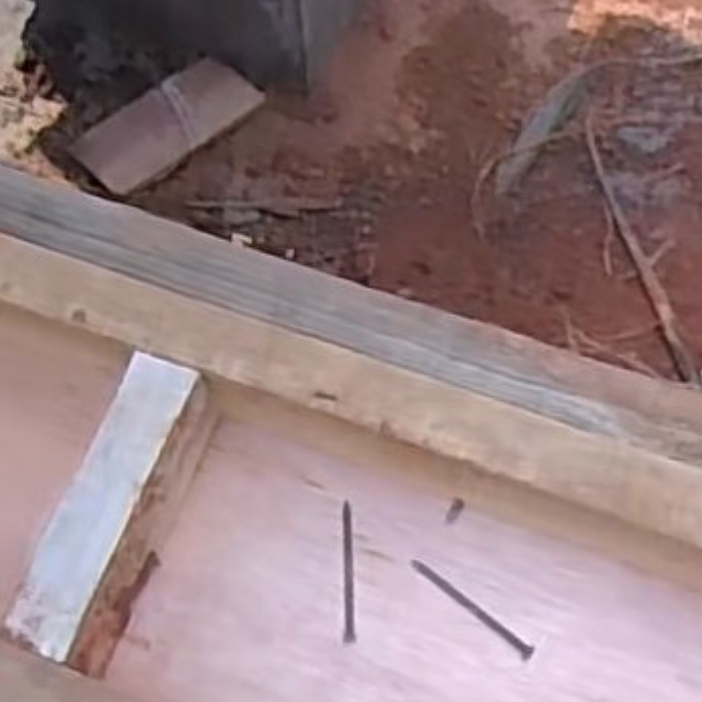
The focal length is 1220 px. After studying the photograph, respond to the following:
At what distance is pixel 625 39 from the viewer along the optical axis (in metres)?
1.223

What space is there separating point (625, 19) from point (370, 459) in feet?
2.509

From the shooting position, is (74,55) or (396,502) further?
(74,55)

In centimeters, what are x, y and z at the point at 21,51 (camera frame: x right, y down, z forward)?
(-31.9, -28.9, 117.6)

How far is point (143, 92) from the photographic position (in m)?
1.152

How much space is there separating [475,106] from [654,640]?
701mm

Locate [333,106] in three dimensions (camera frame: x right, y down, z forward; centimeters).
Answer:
(-1.6, -23.1, 115.3)

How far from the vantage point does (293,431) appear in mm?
640

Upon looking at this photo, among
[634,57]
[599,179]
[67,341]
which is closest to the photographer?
[67,341]

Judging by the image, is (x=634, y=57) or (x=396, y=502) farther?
(x=634, y=57)

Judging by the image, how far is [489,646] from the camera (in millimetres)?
597

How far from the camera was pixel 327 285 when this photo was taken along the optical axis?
2.225ft

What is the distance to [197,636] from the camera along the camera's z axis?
0.596 metres

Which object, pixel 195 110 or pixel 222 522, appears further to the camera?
pixel 195 110

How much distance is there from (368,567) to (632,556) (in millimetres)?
131

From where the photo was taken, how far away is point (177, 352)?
2.042 feet

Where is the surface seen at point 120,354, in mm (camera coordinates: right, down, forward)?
(-120, 2, 637)

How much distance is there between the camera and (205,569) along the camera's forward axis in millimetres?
617

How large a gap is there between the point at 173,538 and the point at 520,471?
0.186 m

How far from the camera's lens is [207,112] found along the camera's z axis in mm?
1145

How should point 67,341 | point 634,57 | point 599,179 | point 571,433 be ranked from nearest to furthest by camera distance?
point 571,433, point 67,341, point 599,179, point 634,57

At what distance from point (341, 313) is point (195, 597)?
165 mm

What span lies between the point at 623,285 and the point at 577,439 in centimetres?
45.5
